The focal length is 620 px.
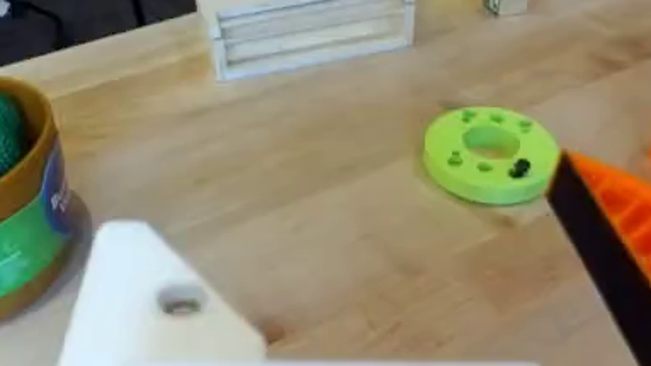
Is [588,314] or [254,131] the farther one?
[254,131]

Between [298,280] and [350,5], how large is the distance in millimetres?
290

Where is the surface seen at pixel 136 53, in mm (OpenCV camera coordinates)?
(-184, -126, 583)

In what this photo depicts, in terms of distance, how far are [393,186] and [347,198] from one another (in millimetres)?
34

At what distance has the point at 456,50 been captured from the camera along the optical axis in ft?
1.869

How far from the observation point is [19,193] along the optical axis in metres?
0.309

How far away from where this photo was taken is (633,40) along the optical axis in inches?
22.56

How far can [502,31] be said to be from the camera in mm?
594

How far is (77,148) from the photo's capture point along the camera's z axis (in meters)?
0.474

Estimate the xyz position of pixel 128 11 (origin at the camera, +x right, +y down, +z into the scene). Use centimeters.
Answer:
(-87.2, -75.9, 263.0)

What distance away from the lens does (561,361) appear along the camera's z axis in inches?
13.17

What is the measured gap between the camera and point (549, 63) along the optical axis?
21.56 inches

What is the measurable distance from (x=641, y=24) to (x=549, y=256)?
1.053 ft

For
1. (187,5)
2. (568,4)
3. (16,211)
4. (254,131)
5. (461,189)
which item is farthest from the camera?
(187,5)

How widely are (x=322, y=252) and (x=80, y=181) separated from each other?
19.2 cm

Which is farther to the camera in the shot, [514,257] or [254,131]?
[254,131]

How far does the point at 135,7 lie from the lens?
59.86 inches

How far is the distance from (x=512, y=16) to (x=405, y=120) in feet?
0.673

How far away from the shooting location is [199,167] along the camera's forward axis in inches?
17.84

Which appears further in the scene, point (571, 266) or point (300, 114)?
point (300, 114)

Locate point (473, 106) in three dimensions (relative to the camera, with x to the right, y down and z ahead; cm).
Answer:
(11.6, -6.1, 50.2)

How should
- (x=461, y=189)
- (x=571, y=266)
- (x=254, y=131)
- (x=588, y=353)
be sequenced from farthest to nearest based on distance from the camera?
1. (x=254, y=131)
2. (x=461, y=189)
3. (x=571, y=266)
4. (x=588, y=353)

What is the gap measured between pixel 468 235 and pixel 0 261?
10.81 inches
